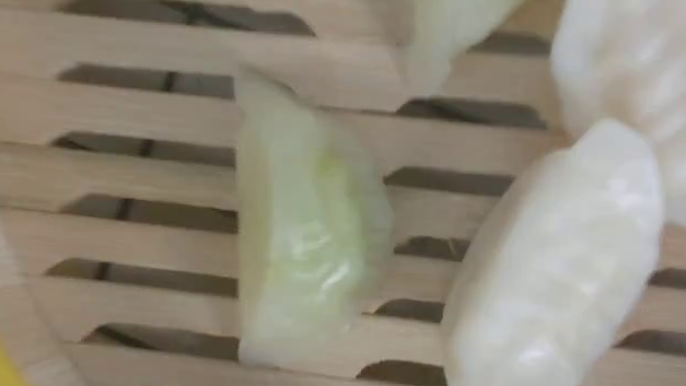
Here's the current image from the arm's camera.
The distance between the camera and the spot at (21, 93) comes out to 21.5 cm.
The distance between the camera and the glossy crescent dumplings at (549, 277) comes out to 19.4 cm.
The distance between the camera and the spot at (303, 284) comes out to 21.3 cm.
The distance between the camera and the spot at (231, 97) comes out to 21.7 cm.
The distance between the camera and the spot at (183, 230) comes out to 21.7 cm.
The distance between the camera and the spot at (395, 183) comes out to 21.7 cm.
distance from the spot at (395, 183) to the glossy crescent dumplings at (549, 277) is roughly 4.1 cm
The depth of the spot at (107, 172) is 21.6 cm.
